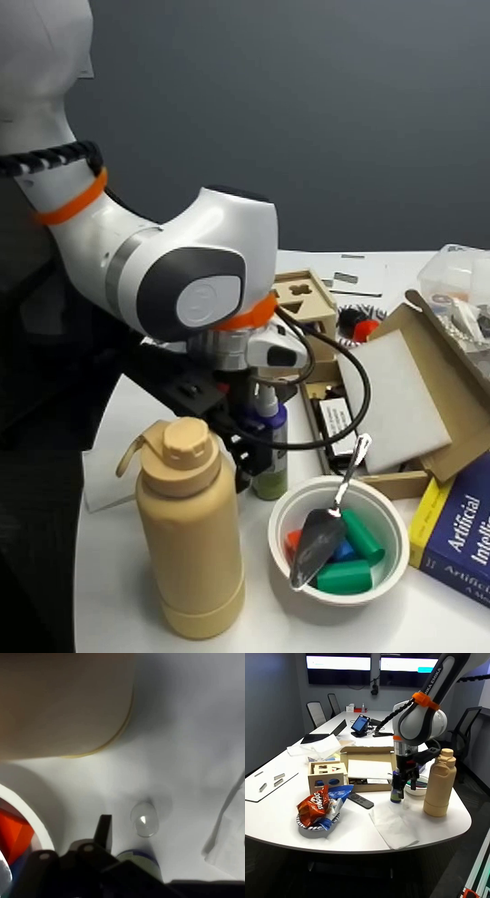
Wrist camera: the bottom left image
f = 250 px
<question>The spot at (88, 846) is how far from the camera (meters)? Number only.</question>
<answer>0.103</answer>
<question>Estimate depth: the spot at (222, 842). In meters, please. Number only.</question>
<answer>0.239</answer>
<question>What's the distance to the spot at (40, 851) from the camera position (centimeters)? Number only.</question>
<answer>10.3</answer>
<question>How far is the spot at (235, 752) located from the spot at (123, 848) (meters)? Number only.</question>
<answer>0.173</answer>
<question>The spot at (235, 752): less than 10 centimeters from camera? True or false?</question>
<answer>false</answer>
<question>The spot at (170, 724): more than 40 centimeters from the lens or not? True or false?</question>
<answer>false</answer>
